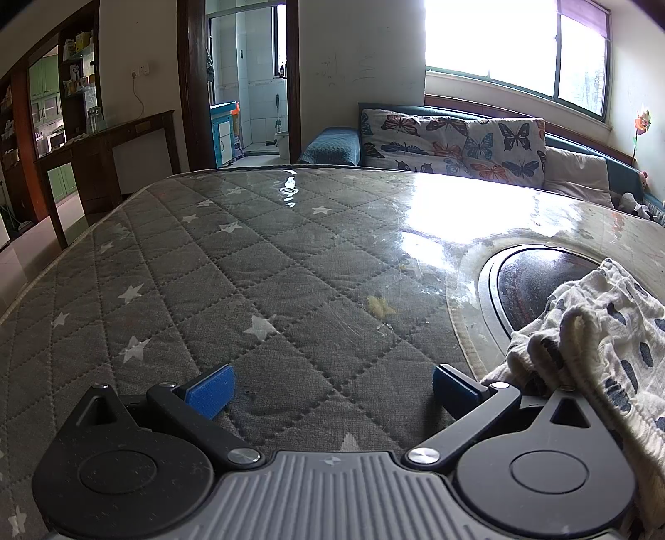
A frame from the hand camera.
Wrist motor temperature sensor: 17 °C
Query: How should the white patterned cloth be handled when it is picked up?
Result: Pinch a raised fold of the cloth and lift it slowly, so that the covering beneath is not caught.
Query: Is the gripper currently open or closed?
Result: The gripper is open.
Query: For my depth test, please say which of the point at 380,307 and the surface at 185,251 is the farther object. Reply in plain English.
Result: Farther: the surface at 185,251
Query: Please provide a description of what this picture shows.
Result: A two-fingered gripper is positioned over a table with a grey, star-patterned quilted covering and a bunched white patterned cloth on the right, while a sofa with butterfly-print cushions, a window and a doorway are visible in the background.
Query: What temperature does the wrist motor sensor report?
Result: 17 °C
